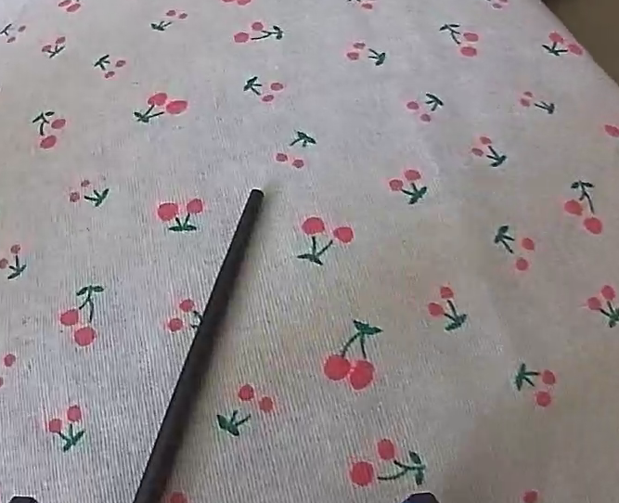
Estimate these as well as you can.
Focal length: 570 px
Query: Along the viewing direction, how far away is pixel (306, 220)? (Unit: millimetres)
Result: Looks like 160mm.
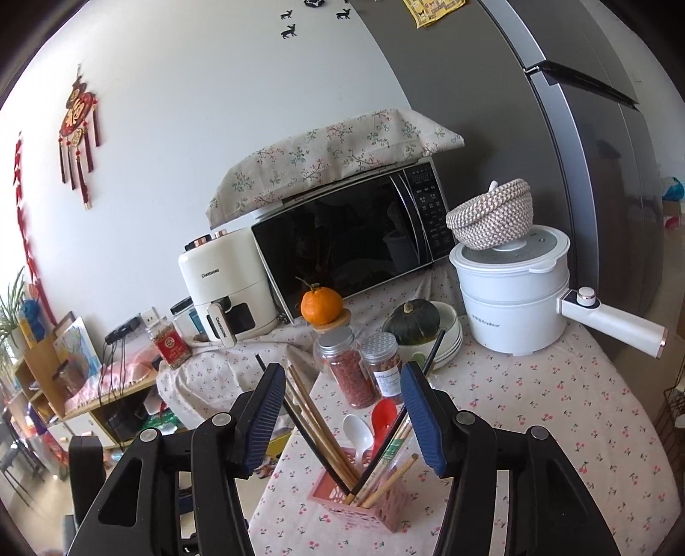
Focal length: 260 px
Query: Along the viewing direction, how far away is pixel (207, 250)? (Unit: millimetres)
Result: Looks like 587mm.
